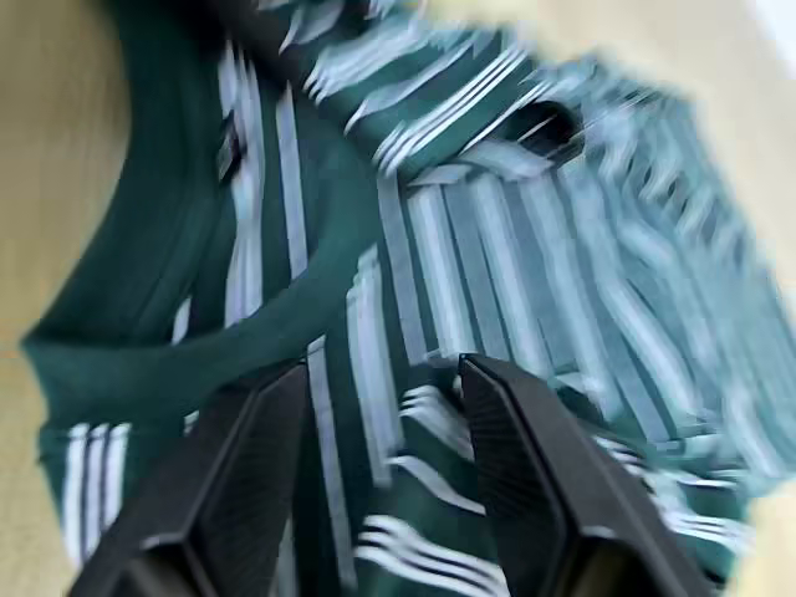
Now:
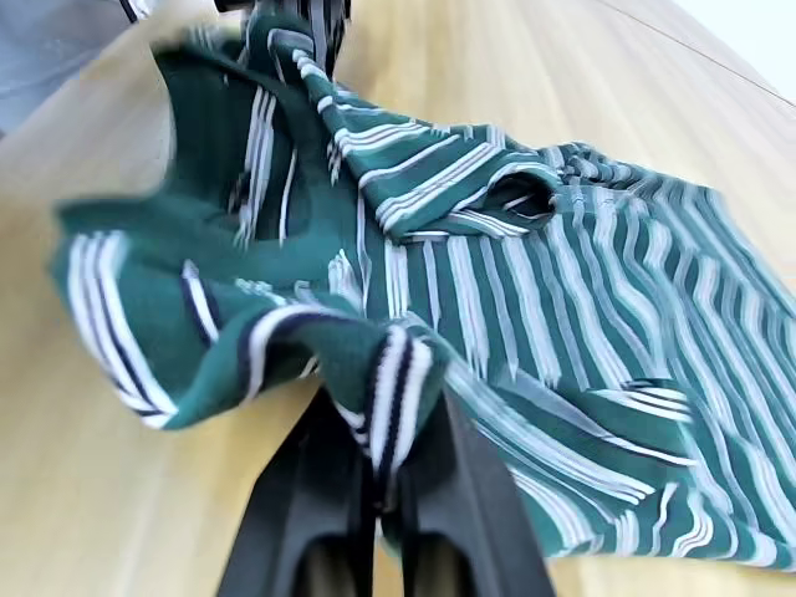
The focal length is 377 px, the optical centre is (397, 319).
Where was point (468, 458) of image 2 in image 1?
on the gripper
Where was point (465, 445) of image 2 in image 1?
on the gripper
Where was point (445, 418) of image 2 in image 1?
on the gripper
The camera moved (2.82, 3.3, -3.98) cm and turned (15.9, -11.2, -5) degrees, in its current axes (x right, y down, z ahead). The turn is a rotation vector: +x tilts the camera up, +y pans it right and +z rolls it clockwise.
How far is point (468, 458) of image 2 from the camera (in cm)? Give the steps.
In image 1: it moves with the camera, so can't triangulate
Depth: about 6.0 cm
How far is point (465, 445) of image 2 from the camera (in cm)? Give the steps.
In image 1: it moves with the camera, so can't triangulate
Depth: about 6.2 cm
